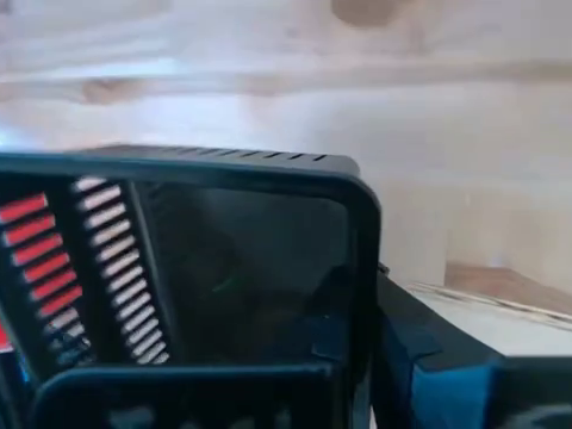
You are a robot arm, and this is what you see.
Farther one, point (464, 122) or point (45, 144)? point (45, 144)
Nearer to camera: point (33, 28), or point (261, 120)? point (261, 120)
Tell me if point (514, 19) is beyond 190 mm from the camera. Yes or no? no
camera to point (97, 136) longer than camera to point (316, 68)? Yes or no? yes
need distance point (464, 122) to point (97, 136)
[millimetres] 232 mm
